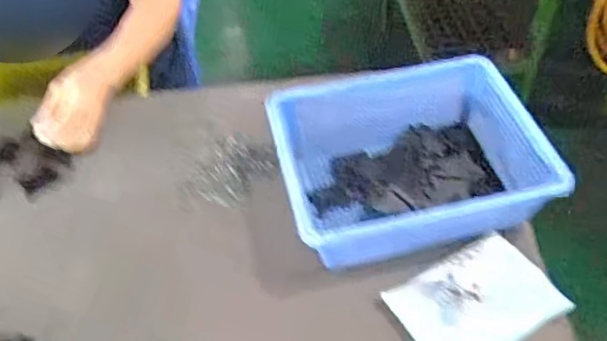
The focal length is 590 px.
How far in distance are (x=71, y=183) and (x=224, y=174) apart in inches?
8.88

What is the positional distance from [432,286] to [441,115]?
26.2 cm

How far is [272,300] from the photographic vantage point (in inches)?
26.29

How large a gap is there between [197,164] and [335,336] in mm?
324

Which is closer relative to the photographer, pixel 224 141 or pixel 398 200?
pixel 398 200

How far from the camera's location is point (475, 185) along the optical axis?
74.4cm

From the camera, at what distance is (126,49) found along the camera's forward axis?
1.199m

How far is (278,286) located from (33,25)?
0.806 metres

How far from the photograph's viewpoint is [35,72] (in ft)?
3.721

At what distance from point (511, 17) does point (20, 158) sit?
124.0cm

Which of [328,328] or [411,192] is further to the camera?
[411,192]

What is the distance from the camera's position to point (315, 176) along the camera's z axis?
786 millimetres

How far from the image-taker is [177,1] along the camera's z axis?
43.91 inches

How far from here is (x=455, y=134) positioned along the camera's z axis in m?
0.821

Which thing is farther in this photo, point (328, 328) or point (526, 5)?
point (526, 5)

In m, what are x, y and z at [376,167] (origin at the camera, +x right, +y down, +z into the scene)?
(0.095, -0.004, 0.767)

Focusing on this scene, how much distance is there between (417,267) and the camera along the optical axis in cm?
68.2

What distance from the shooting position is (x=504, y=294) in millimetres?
641

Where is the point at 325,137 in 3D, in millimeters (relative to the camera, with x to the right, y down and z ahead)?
(30, -45, 800)

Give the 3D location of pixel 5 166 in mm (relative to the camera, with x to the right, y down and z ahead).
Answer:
(-437, -6, 862)

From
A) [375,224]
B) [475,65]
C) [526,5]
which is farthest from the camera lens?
[526,5]

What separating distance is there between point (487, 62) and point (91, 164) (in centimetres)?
57.0

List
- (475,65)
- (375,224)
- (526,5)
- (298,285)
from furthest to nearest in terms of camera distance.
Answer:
1. (526,5)
2. (475,65)
3. (298,285)
4. (375,224)
